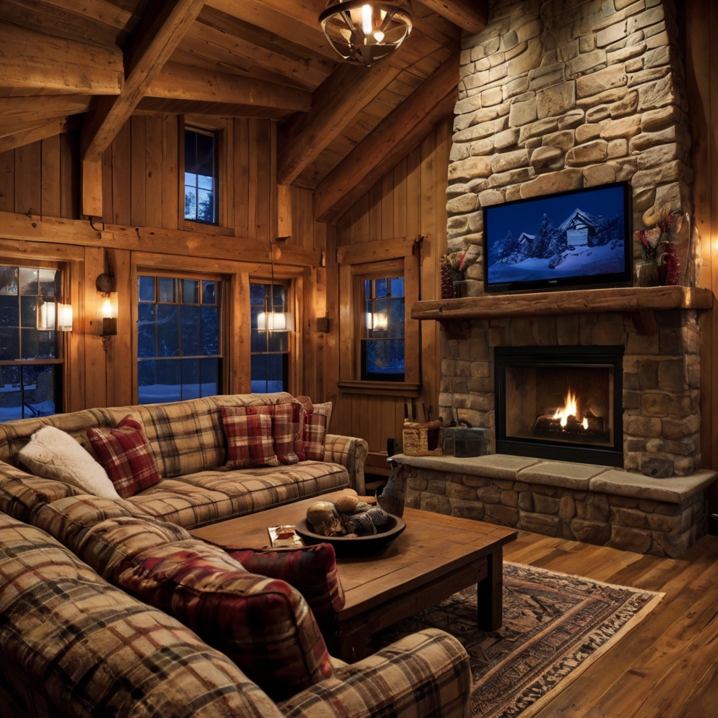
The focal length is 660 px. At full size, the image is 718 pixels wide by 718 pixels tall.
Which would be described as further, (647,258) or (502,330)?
(502,330)

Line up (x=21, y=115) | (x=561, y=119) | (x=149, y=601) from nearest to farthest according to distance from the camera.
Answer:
(x=149, y=601) → (x=21, y=115) → (x=561, y=119)

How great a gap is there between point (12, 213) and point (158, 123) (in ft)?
4.85

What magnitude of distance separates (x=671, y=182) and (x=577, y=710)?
3.23 m

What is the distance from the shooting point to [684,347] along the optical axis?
13.7ft

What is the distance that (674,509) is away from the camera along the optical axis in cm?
394

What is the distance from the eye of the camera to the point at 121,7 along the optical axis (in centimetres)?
392

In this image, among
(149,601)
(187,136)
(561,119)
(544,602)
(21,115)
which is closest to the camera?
(149,601)

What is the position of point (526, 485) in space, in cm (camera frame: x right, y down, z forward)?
(116, 87, 458)

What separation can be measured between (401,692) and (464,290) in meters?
4.15

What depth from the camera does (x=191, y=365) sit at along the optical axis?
585 cm

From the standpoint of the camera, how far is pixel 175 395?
5.72m

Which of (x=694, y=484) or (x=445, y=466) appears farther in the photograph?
(x=445, y=466)

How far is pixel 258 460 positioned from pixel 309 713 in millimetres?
3161

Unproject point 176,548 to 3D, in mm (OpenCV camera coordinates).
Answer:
(-412, 428, 1492)

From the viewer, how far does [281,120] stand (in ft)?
20.5

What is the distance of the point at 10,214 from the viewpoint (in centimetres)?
456

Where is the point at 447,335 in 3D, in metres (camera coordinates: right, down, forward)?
(0.72, -0.19, 5.38)

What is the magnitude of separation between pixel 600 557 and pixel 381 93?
4125mm

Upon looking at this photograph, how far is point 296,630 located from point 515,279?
4056 millimetres

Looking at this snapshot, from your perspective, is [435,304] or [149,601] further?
[435,304]

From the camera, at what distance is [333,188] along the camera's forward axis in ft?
21.2

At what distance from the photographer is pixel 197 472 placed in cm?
420
